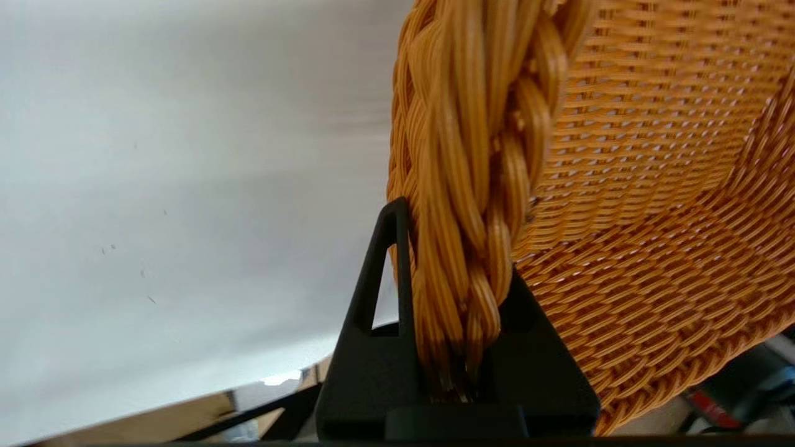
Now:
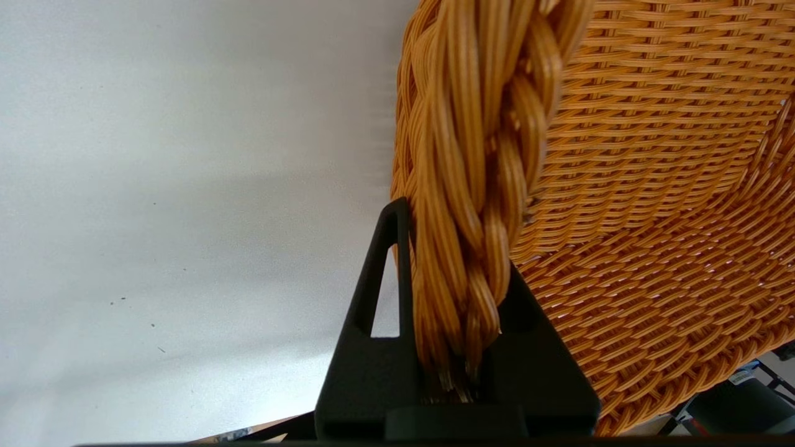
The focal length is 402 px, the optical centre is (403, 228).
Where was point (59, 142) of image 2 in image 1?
[45, 90]
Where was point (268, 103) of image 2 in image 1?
[230, 53]
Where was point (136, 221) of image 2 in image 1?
[119, 168]
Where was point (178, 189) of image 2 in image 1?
[155, 135]
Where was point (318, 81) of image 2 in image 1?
[273, 30]
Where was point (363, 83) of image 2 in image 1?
[315, 32]
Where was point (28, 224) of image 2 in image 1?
[21, 170]
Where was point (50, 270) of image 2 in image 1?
[43, 216]
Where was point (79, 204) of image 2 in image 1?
[67, 151]
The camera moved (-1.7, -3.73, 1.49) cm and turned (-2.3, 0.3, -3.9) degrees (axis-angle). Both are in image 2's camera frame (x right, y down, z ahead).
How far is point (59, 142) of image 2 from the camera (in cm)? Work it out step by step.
Match in image 1: (45, 90)
Lens distortion: small
Without the rotation = (45, 90) rotated by (2.3, -0.3, 3.9) degrees = (46, 46)
Shift in y = 46 - 142 = -96 px
Pixels from centre = 46 - 228 = -182 px
Depth = (focal length × move down - pixels from centre × move ahead) / shift = (402 × (-3.73) - (-182) × 1.49) / (-96) = (-1499.46 - (-271.18)) / (-96) = -1228.28 / (-96) = 12.8 cm
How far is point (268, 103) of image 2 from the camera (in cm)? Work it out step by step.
Match in image 1: (230, 53)
Lens distortion: small
Without the rotation = (230, 53) rotated by (2.3, -0.3, 3.9) degrees = (237, 21)
Shift in y = 21 - 103 = -82 px
Pixels from centre = 21 - 228 = -207 px
Depth = (focal length × move down - pixels from centre × move ahead) / shift = (402 × (-3.73) - (-207) × 1.49) / (-82) = (-1499.46 - (-308.43)) / (-82) = -1191.03 / (-82) = 14.5 cm
